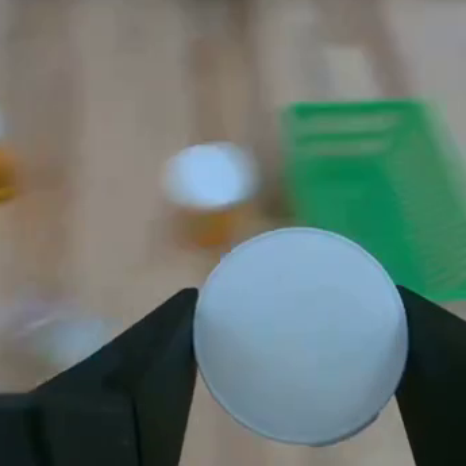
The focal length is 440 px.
The width of the medicine bottle @ column 299, row 337 is 42 millimetres.
The estimated depth of the medicine bottle @ column 299, row 337 from the camera is 85 millimetres.
